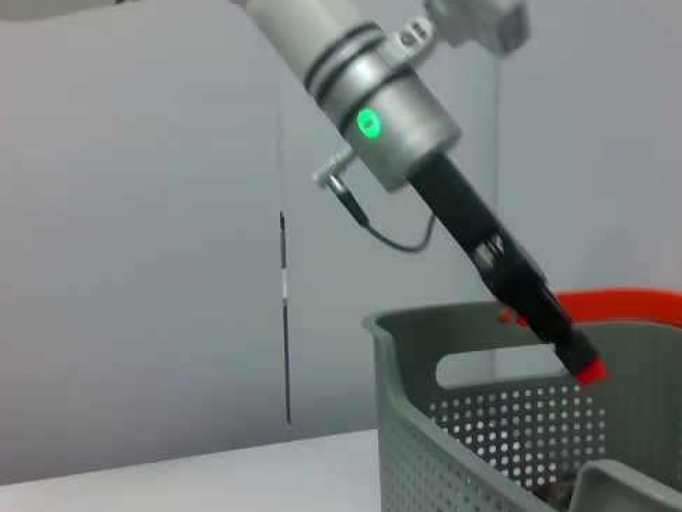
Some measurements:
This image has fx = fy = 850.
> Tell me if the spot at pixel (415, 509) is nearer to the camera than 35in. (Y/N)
Y.
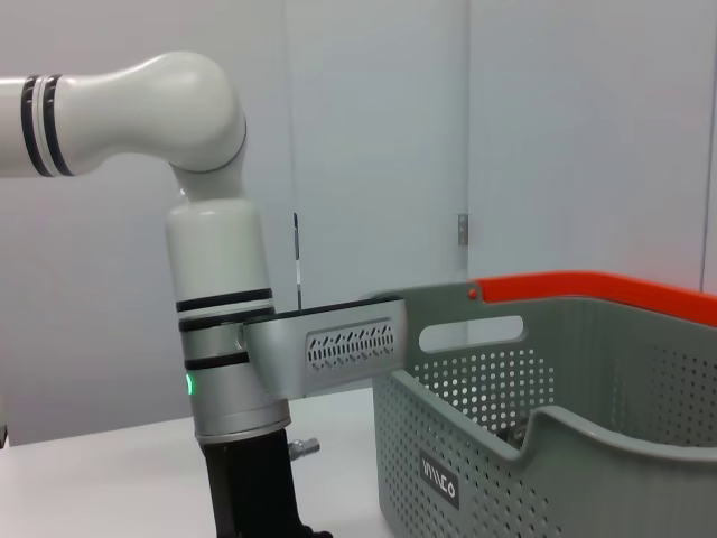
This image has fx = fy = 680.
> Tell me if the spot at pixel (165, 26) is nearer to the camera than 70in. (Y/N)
Y.
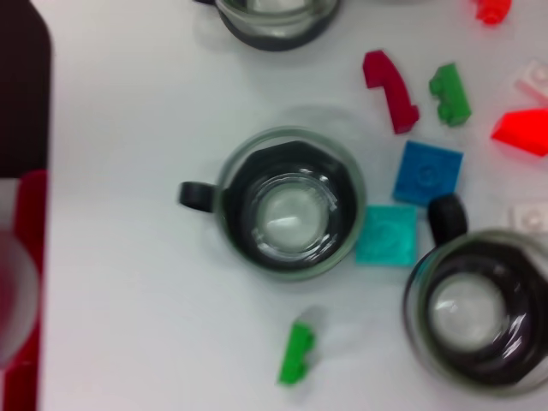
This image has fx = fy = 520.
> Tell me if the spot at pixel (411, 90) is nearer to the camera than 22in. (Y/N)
Y.
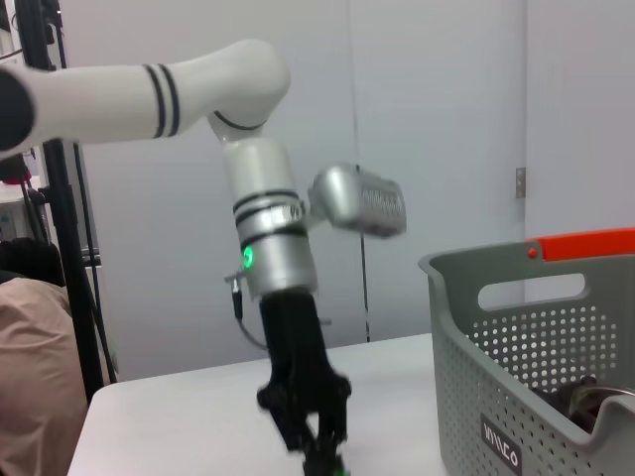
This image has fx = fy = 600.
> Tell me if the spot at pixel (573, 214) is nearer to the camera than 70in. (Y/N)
Y.
